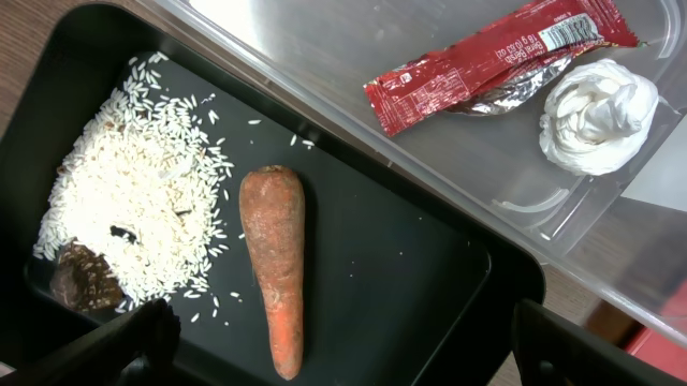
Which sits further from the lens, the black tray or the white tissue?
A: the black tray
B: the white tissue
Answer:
A
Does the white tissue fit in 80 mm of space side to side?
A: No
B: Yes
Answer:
B
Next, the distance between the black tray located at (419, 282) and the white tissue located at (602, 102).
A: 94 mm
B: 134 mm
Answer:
B
